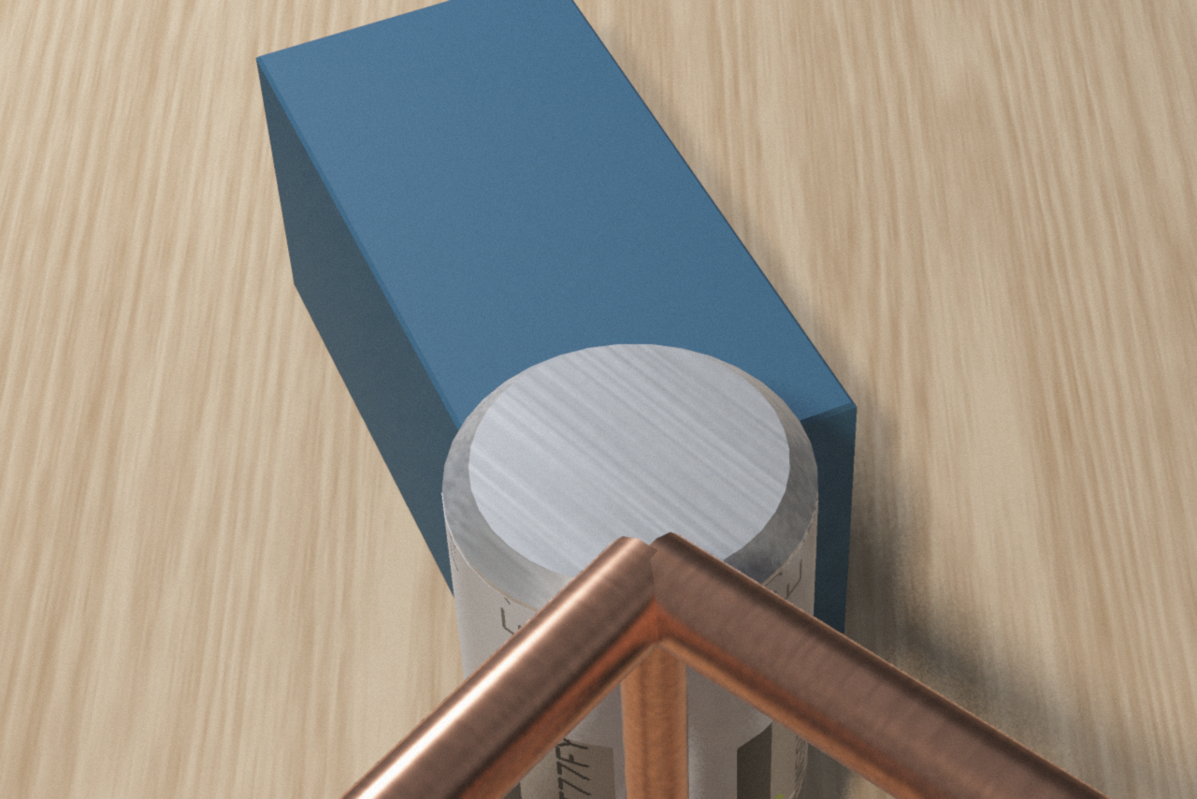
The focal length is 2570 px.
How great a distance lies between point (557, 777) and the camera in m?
0.375

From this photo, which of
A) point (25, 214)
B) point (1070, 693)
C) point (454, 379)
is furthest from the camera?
point (25, 214)

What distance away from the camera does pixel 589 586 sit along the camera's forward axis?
11.04 inches

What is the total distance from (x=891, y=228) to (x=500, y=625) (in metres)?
0.252

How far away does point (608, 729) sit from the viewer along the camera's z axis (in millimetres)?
362

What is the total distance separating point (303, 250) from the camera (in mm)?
552

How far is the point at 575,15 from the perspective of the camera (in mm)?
535

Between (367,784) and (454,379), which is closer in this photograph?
(367,784)

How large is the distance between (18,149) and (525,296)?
0.189 m

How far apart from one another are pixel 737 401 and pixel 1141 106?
27.7cm

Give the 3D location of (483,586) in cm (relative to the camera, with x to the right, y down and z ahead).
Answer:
(-1.6, 2.6, 35.4)

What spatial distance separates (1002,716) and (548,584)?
17.1cm

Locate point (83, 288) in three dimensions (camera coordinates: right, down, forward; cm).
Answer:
(-11.6, -2.5, 58.1)

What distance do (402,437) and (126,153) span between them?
141 mm

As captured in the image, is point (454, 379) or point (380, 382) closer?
point (454, 379)

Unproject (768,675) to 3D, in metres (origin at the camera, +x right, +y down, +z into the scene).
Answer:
(0.018, 0.029, 0.274)

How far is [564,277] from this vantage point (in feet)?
1.582

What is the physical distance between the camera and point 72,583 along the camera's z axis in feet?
1.713

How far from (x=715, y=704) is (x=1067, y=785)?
106mm

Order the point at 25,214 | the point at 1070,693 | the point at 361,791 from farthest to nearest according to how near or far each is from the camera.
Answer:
the point at 25,214 → the point at 1070,693 → the point at 361,791

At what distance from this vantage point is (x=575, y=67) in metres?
0.524

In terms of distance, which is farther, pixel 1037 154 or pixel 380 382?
pixel 1037 154

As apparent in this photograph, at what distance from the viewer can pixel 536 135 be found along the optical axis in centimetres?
51.0
